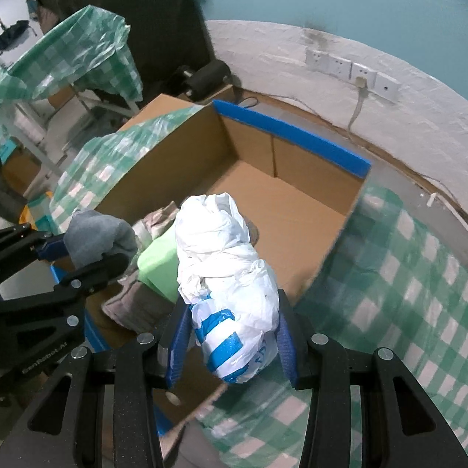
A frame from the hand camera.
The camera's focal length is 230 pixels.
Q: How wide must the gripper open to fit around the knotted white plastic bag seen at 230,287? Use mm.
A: A gripper closing on the knotted white plastic bag seen at 230,287 needs an opening of about 42 mm.
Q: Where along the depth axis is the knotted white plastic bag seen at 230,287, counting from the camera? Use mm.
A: Along the camera's viewing axis, the knotted white plastic bag seen at 230,287 is 94 mm out.
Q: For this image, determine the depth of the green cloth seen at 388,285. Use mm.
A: The scene depth at the green cloth seen at 388,285 is 225 mm.
